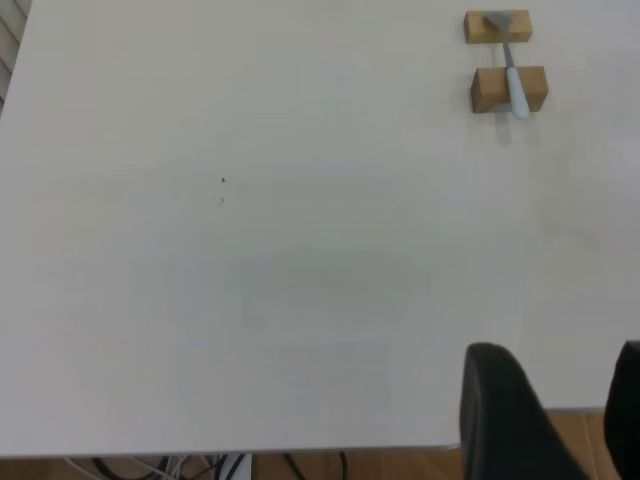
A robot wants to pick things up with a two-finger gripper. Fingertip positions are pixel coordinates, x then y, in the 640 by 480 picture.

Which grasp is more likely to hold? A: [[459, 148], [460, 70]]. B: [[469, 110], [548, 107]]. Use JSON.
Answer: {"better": "B", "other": "slips"}

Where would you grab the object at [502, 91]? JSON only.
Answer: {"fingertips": [[457, 95], [548, 121]]}

